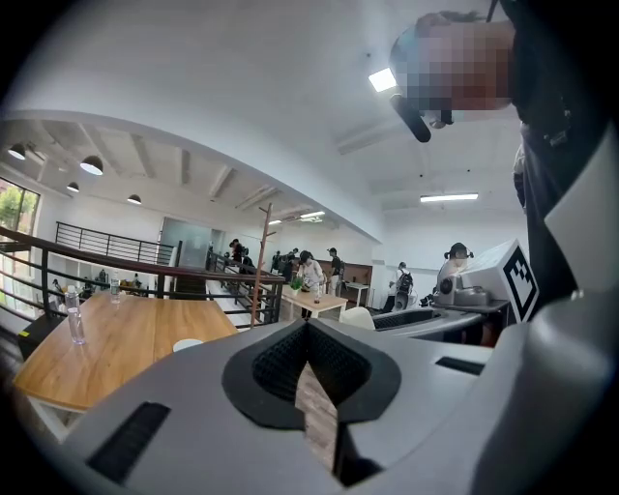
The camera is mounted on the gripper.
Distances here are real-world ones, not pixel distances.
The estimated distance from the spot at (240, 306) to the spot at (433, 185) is 4.8 m.
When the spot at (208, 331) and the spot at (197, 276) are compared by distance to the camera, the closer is the spot at (208, 331).
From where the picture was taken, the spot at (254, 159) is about 1.3 m away.
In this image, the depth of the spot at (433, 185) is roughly 2.5 m.
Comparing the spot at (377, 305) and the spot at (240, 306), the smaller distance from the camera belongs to the spot at (240, 306).
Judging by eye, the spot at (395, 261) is 3.6 m from the camera.
